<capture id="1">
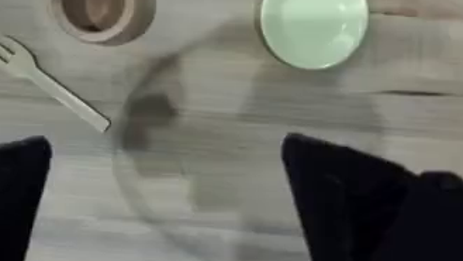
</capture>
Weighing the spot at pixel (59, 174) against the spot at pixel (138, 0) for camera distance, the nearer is the spot at pixel (138, 0).
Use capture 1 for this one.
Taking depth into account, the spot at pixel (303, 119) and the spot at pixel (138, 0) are 16.0 centimeters apart.
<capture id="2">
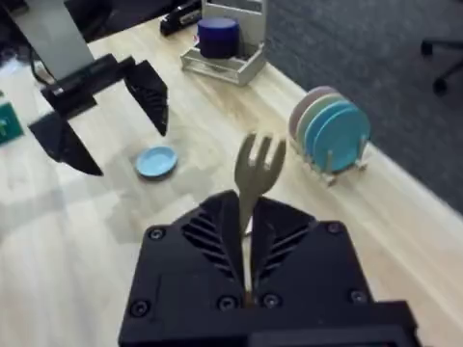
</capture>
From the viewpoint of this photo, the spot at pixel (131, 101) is 84.6 centimeters away.
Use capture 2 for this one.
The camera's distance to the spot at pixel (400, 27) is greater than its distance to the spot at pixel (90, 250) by 175.1 centimeters.
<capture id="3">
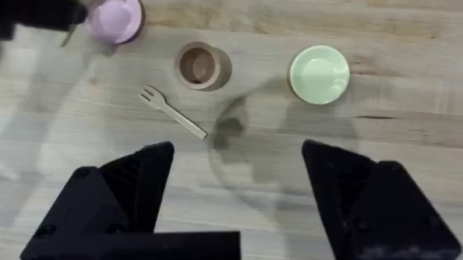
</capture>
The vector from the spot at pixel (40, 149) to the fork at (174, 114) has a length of 21.4 centimeters.
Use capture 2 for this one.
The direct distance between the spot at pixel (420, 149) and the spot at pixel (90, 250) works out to 159.3 centimeters.
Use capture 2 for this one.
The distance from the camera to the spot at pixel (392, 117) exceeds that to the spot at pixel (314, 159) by 124.8 centimeters.
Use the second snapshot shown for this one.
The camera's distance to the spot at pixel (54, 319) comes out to 52.4 centimeters.
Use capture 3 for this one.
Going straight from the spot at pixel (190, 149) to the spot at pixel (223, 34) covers 17.1 centimeters.
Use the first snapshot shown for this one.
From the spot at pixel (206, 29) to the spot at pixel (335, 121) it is 12.5 centimeters.
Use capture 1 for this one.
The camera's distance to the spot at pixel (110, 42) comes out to 37.6 centimeters.
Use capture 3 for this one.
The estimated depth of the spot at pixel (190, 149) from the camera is 41.9 centimeters.
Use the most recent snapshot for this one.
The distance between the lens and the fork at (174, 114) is 41.3 centimeters.
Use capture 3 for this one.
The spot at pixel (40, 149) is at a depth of 43.5 centimeters.
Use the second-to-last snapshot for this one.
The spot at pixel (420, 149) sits 167.3 centimeters from the camera.
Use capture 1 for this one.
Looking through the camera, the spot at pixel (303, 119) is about 41.8 centimeters away.
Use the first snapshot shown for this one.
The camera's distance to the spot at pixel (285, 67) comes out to 41.2 centimeters.
